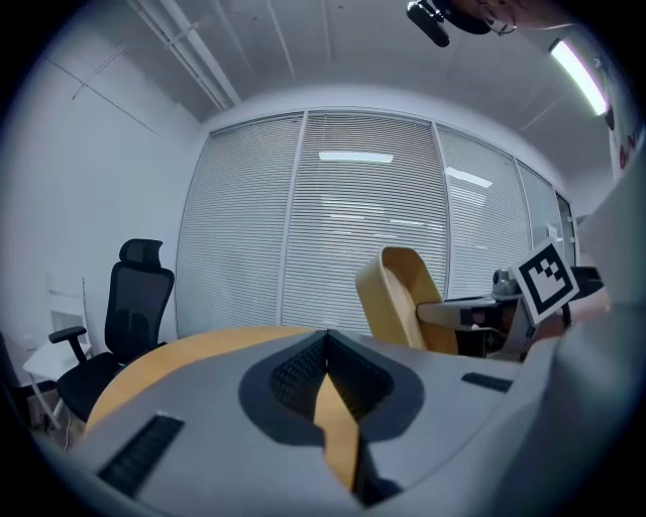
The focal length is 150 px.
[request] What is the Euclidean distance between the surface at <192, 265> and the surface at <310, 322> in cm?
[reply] Approx. 99.1 centimetres
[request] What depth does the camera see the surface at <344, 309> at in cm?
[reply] Approx. 82.9 centimetres
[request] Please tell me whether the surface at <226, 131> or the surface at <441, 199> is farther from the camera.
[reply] The surface at <226, 131>
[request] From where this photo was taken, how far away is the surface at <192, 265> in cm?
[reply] Approx. 95.6 centimetres
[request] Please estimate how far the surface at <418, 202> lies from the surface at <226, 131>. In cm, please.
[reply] Approx. 165.4 centimetres
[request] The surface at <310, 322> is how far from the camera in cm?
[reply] Approx. 84.6 centimetres
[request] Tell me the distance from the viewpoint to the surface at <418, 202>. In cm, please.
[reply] Approx. 80.4 centimetres
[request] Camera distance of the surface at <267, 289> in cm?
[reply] Approx. 88.2 centimetres
